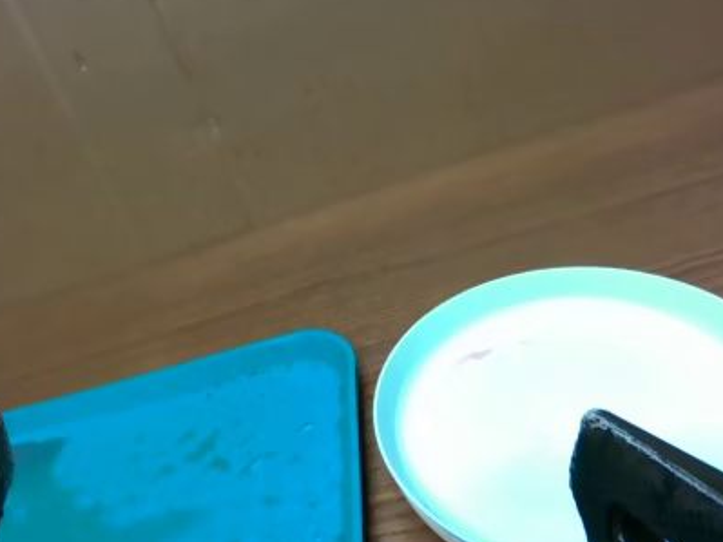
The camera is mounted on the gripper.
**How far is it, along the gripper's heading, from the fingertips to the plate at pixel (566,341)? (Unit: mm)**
200 millimetres.

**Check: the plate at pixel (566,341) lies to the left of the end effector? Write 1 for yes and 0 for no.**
0

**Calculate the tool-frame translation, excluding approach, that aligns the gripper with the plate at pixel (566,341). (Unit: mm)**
Right: 154 millimetres, then down: 125 millimetres.

